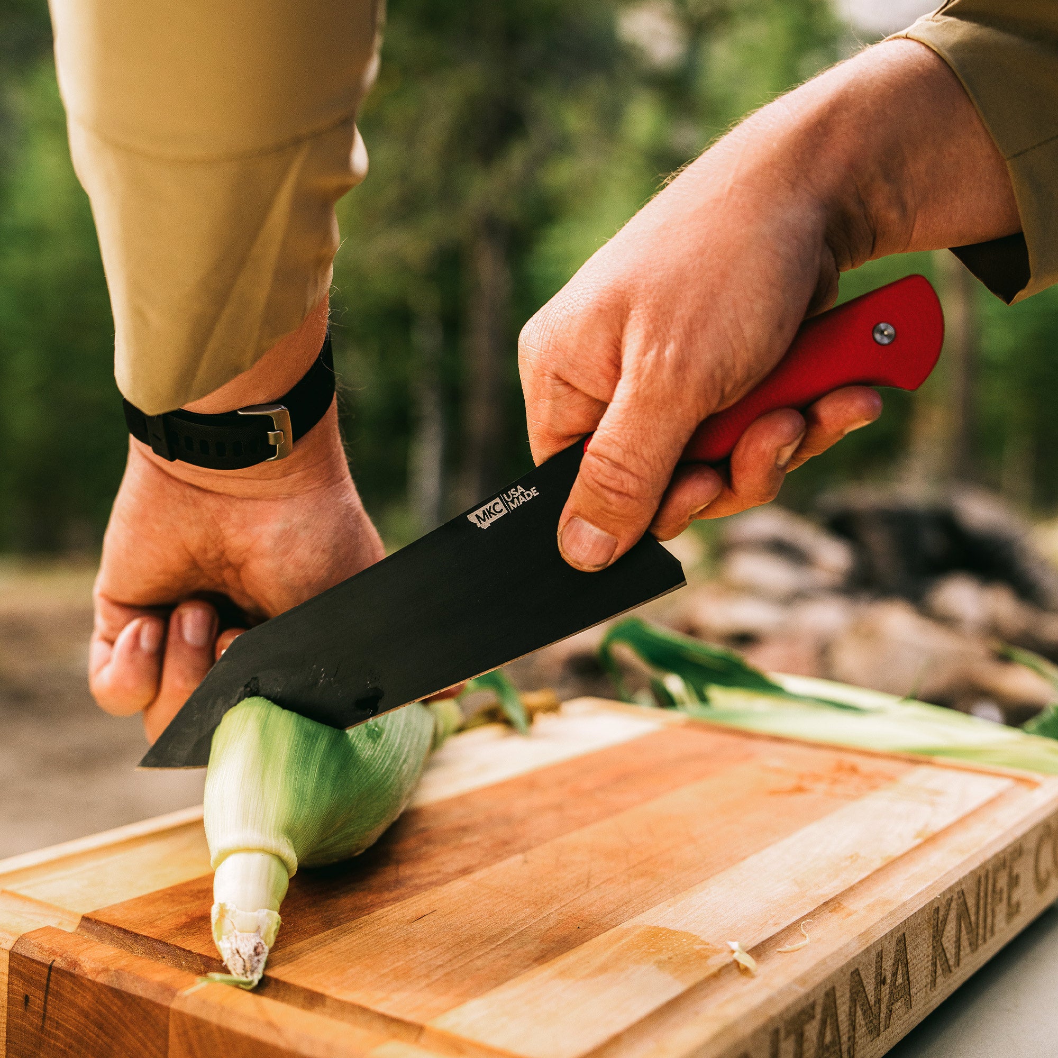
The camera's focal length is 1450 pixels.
<question>How far is the knife at pixel (521, 562) from me, looking through this camera?</question>
<answer>0.468 metres</answer>
<question>From this vantage point, how far off is pixel (609, 296)?</question>
<answer>0.435 metres</answer>
<question>Length of the straight line joining the watch at pixel (240, 423) and the knife at pixel (521, 562)?</question>
<answer>0.112 metres</answer>
<question>Estimate the distance from the camera to the watch at pixel (240, 423).</question>
<answer>0.498 metres</answer>
<question>Give the depth of pixel (617, 571) relative to the camera.</question>
<answer>0.464 metres</answer>
<question>From where this photo was taken, how far away is pixel (738, 860)?</question>
<answer>0.483 metres</answer>
<question>dist pixel (738, 860) to pixel (197, 481)?</question>
<answer>0.236 metres</answer>
<question>Range to pixel (197, 481)?</question>
<answer>0.533 metres</answer>
